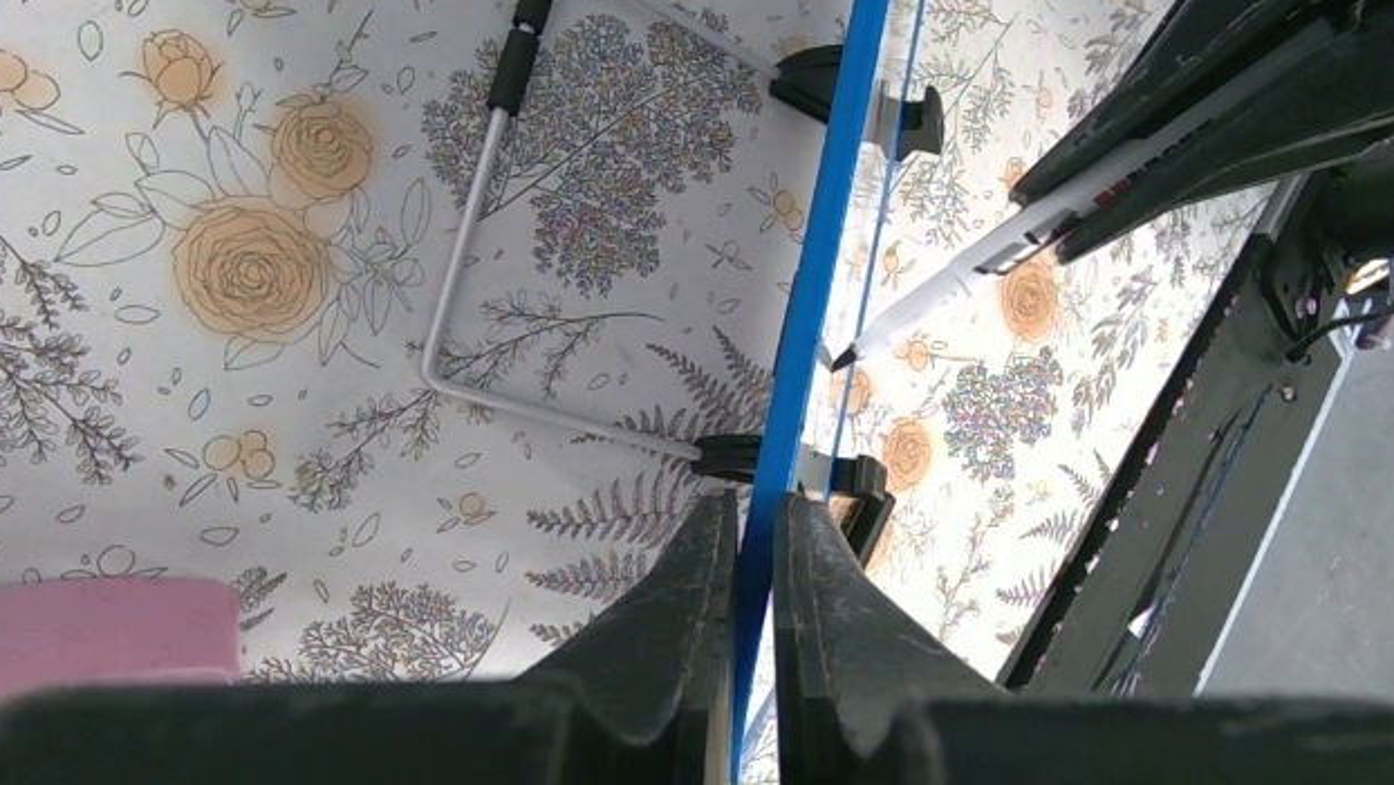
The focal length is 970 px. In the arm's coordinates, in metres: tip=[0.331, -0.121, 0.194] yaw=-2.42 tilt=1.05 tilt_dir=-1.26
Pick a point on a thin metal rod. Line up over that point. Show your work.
Thin metal rod: at (438, 380)
Where the gripper would land: (439, 482)
Error right in the picture ~ -0.001 m
Error up in the picture ~ 0.032 m
Picture right, in the arm's axes = (cos(yaw), sin(yaw)) = (cos(-2.42), sin(-2.42)) = (-0.751, -0.661)
Picture up, in the arm's axes = (-sin(yaw), cos(yaw)) = (0.661, -0.751)
Move = error right * picture right + error up * picture up = -0.001 * (-0.751, -0.661) + 0.032 * (0.661, -0.751) = (0.022, -0.023) m
New position = tip + move = (0.331, -0.121) + (0.022, -0.023) = (0.353, -0.144) m
Length of the move = sqrt(0.022**2 + (-0.023)**2) = 0.032 m
Lined up before the move (within 0.02 m)? 0.032 >= 0.02, so no
